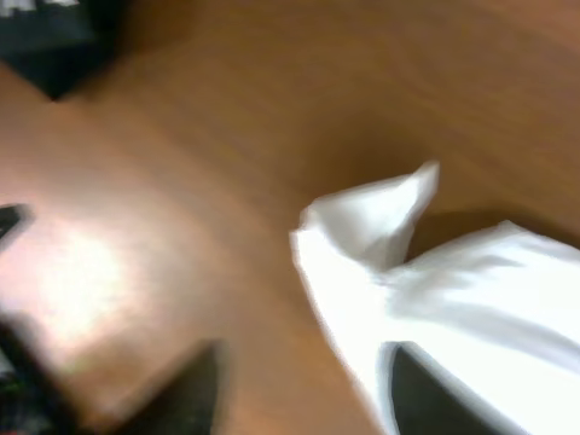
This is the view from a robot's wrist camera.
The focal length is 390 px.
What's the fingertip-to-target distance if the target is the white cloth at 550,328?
About 289 millimetres.
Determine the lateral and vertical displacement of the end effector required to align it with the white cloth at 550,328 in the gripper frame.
191 millimetres right; 134 millimetres down.
